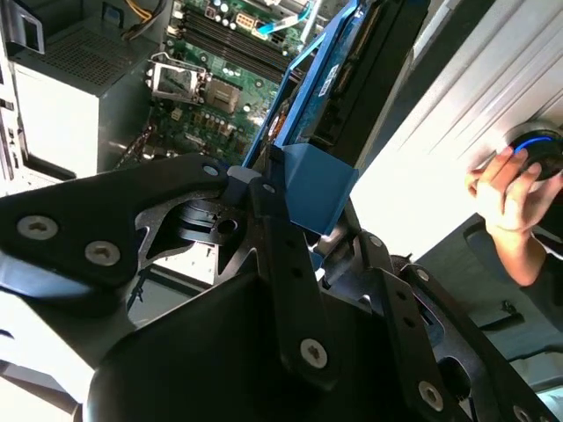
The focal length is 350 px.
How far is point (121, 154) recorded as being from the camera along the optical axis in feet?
1.520

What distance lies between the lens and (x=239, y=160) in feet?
1.748

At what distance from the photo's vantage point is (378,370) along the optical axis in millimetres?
76

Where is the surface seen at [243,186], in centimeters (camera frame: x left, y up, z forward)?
(1.2, 0.8, 11.8)

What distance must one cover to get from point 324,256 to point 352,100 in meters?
0.063

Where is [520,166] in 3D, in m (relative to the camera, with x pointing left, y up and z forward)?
(-0.299, 0.053, 0.429)

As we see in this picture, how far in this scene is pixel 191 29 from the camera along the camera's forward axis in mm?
408

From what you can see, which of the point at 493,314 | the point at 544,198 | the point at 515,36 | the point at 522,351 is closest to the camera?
the point at 515,36

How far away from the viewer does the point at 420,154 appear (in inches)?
19.74

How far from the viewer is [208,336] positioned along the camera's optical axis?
66mm

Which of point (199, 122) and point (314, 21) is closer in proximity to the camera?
point (314, 21)

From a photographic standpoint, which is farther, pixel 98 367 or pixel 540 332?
pixel 540 332

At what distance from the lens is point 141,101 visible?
1.490 feet

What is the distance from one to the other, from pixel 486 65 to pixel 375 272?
0.416 metres

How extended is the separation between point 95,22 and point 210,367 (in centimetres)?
49.2

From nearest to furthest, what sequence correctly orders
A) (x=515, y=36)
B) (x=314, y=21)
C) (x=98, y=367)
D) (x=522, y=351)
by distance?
(x=98, y=367)
(x=314, y=21)
(x=515, y=36)
(x=522, y=351)

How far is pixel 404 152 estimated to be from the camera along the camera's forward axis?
0.504m

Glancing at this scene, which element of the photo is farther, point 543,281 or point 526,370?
point 526,370

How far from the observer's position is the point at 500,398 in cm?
8.2

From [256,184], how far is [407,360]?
6.8 centimetres

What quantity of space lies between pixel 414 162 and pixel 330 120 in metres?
0.417

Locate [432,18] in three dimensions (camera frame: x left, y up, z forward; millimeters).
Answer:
(-106, 133, 240)

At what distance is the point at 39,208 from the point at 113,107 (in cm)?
35.1
